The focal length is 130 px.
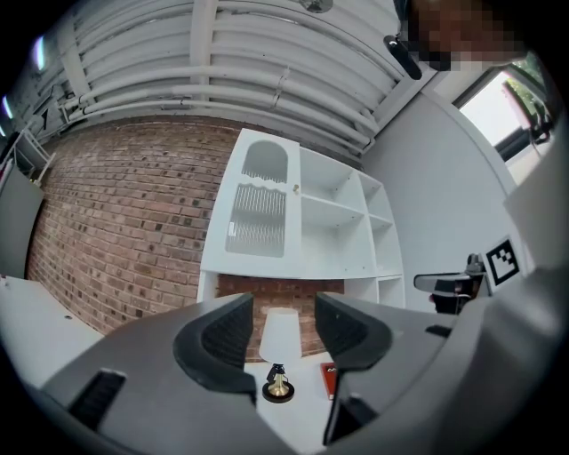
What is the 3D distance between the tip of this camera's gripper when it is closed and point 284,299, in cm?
65.9

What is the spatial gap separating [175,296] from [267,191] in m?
0.664

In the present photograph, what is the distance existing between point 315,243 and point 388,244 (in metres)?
0.495

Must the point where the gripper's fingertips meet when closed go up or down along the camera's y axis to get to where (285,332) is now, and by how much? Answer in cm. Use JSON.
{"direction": "down", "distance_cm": 30.9}

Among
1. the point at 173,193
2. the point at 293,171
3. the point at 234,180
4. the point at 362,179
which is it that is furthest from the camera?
the point at 362,179

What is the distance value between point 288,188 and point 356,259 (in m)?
0.513

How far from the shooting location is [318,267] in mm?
731

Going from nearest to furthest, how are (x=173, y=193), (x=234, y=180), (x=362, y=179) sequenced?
(x=234, y=180) → (x=173, y=193) → (x=362, y=179)

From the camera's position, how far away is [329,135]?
3.742 ft

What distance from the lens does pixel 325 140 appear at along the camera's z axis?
127.7 centimetres

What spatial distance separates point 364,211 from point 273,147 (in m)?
0.570

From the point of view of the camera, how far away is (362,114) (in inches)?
44.84

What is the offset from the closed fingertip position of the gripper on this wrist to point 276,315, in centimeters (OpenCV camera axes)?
(-3.0, 25.5, 30.6)

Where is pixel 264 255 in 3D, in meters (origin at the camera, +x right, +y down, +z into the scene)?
(-0.058, 0.089, 0.401)

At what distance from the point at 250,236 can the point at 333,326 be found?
366 mm

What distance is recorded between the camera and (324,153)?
4.145 feet

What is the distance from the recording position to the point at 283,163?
0.555 metres

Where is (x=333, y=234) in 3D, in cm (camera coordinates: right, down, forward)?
(32.7, 5.0, 83.9)

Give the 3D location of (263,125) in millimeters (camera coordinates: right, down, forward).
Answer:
(-193, -987, 1123)

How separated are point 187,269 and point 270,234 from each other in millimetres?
498

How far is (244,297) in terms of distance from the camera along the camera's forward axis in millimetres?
85

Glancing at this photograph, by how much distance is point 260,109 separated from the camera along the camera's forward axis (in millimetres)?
956

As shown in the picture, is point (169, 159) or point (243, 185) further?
point (169, 159)

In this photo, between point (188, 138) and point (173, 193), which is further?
point (188, 138)

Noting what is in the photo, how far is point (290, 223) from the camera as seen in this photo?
461mm

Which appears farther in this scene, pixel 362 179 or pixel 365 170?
pixel 365 170

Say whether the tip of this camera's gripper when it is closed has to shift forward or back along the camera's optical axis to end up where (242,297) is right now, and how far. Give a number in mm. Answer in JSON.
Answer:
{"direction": "back", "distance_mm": 26}
